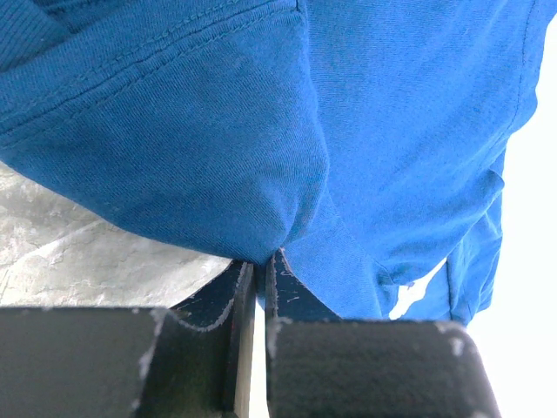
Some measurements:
Camera distance of the point at (x=337, y=125)? Give it in centimeters. -> 15.5
Range to the t-shirt at (x=261, y=140)? Give it in centimeters. -> 12.2
How much extra distance from the camera does the point at (x=300, y=37) have compared with the point at (x=105, y=50)? Give it in centimeters. -> 2.6
How far off is the point at (x=86, y=296) from whoever took this picture? Give it in centimeters. -> 13.2
